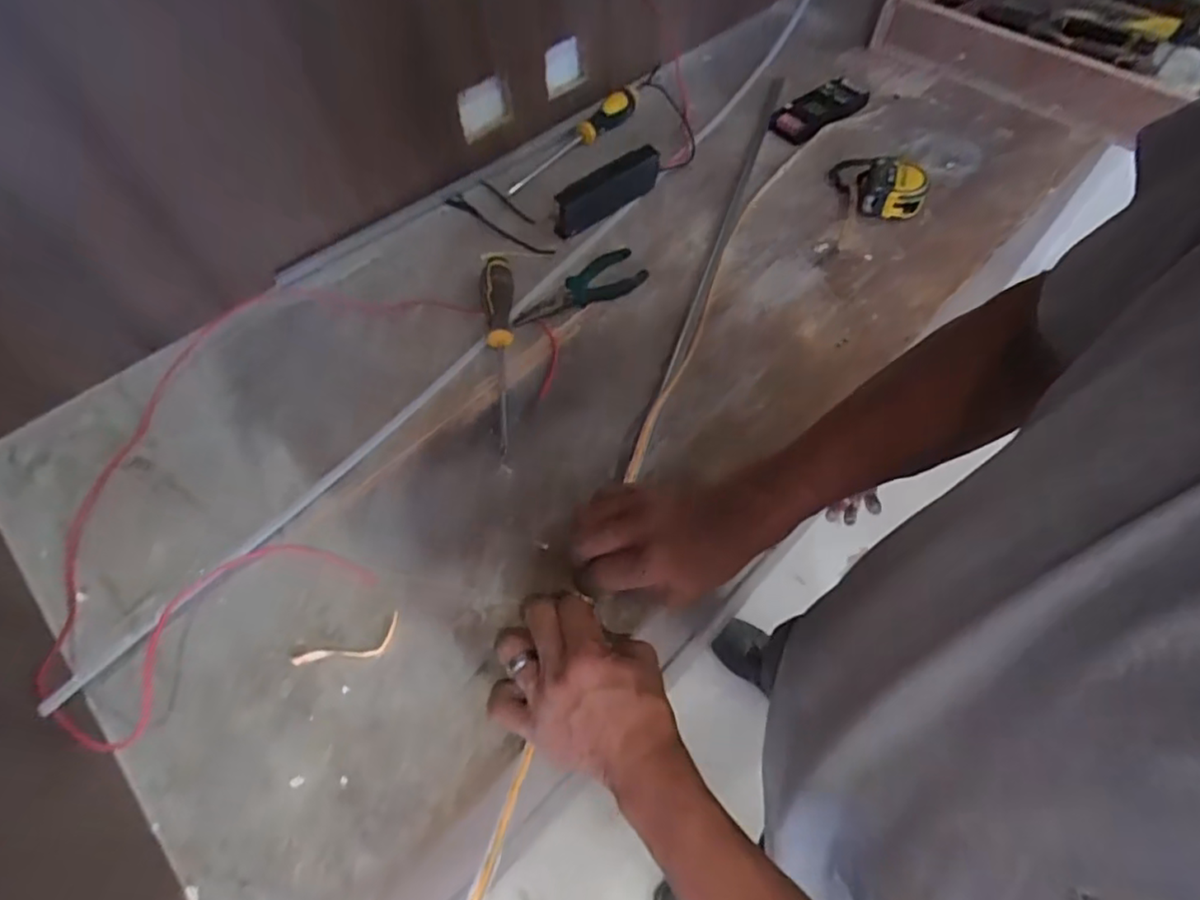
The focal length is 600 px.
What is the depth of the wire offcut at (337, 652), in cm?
45.3
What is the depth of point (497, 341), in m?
0.573
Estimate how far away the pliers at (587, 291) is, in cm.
64.7
